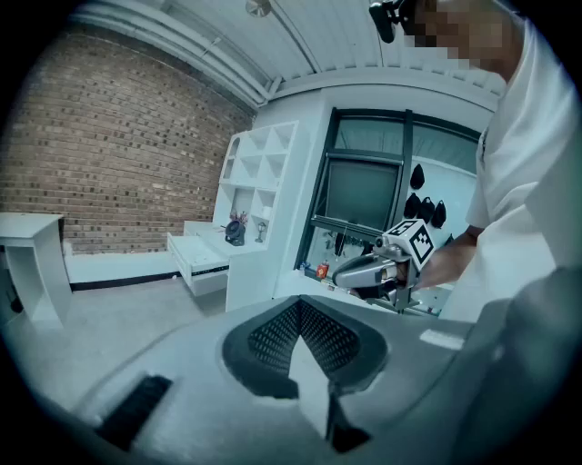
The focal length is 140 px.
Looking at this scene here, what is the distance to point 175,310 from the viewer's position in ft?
3.179

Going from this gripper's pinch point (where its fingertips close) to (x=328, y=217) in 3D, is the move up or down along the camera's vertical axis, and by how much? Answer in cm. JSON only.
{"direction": "up", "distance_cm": 20.6}

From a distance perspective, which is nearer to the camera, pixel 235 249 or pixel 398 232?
pixel 398 232

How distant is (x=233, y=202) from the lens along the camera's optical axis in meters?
1.798

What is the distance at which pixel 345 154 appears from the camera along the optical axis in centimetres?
139.3

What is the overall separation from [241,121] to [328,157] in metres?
1.376

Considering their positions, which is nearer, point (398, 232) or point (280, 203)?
point (398, 232)

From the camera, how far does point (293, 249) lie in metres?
1.530

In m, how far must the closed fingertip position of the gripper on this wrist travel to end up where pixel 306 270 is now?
1.578

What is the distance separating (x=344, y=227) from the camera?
141.6 centimetres

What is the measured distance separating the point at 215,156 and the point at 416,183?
7.624ft

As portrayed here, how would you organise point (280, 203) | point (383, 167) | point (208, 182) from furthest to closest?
point (208, 182) → point (383, 167) → point (280, 203)

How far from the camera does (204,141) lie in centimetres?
131.6

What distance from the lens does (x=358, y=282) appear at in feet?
0.714

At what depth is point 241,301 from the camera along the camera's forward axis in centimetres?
102.7

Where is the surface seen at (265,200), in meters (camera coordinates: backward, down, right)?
(-1.341, -0.305, -0.276)

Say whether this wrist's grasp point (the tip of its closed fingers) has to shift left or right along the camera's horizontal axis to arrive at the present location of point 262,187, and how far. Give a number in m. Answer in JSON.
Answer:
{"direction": "left", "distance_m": 0.292}

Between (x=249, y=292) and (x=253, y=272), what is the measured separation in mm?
196

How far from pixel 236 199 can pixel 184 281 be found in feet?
4.211

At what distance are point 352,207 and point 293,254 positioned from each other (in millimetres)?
857

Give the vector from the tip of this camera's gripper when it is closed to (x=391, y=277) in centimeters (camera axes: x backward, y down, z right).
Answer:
(-9.6, 3.0, 16.5)

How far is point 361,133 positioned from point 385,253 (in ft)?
6.047

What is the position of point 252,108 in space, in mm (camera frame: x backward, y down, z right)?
(-1656, -1888, -636)

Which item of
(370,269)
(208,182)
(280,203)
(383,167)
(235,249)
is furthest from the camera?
(208,182)

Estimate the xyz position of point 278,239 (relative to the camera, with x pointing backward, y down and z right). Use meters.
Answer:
(-1.260, 0.081, -0.138)

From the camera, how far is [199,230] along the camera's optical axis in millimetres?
1197
